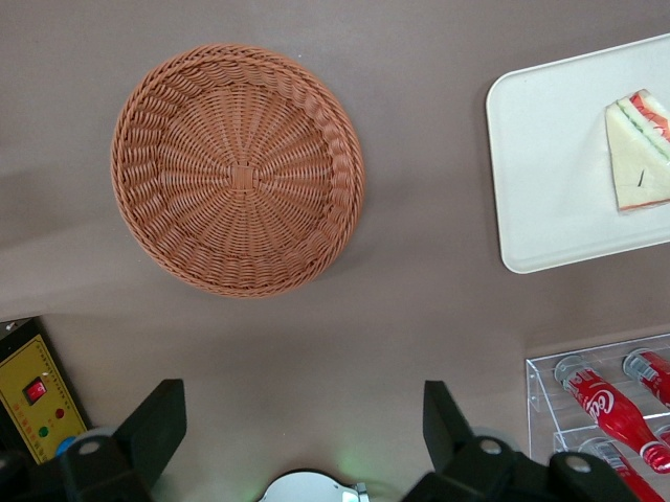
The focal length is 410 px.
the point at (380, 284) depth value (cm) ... 58
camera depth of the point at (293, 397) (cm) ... 64
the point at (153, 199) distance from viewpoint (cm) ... 50
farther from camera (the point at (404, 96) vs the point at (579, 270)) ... point at (579, 270)
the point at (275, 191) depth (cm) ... 51
